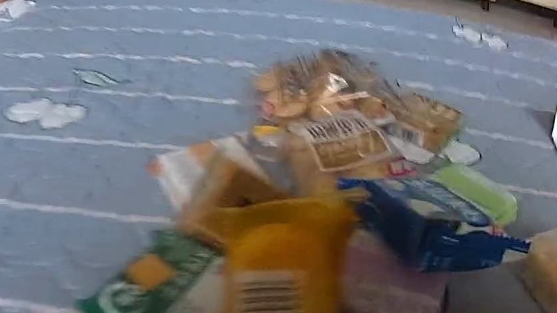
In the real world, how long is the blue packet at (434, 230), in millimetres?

74 millimetres

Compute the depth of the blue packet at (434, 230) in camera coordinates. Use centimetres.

19.2 centimetres

